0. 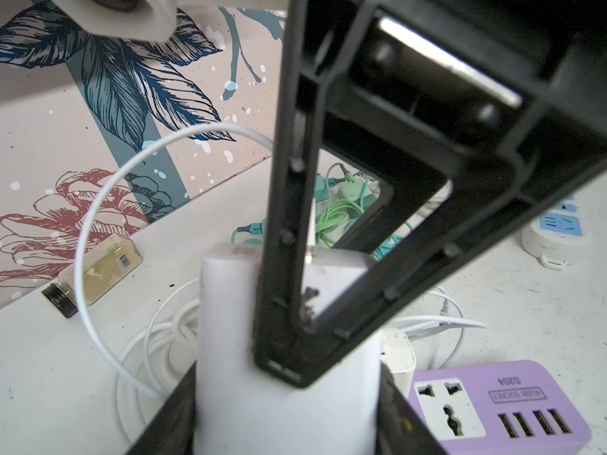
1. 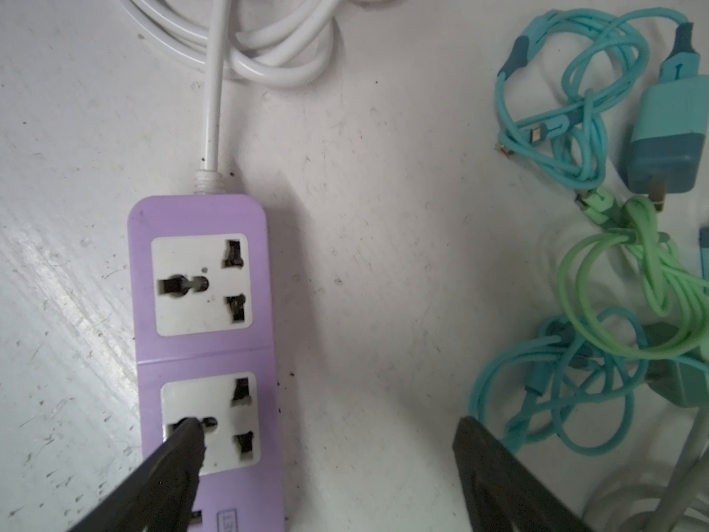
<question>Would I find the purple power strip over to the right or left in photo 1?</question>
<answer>left</answer>
